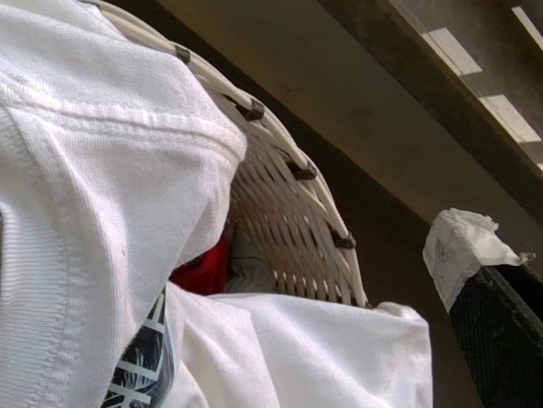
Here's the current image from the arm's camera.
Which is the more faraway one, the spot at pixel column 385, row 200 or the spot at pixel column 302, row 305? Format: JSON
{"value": "spot at pixel column 385, row 200"}
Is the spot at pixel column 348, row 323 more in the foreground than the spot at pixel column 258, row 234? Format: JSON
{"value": true}
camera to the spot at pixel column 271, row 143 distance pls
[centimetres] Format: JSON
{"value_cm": 24.7}
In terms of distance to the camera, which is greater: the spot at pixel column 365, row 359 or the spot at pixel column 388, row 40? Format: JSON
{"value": "spot at pixel column 388, row 40"}
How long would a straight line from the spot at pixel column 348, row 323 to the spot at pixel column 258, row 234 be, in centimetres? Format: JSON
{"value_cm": 7.4}
